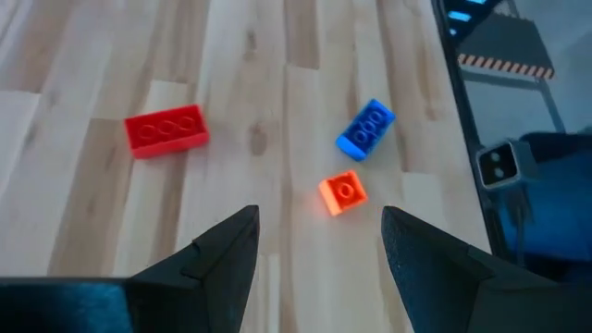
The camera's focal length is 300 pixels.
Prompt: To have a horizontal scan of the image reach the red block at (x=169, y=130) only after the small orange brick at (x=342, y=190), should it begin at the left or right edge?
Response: Right

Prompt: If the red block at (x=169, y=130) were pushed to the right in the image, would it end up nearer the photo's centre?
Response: Yes

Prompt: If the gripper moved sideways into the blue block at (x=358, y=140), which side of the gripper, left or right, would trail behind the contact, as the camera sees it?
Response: Left

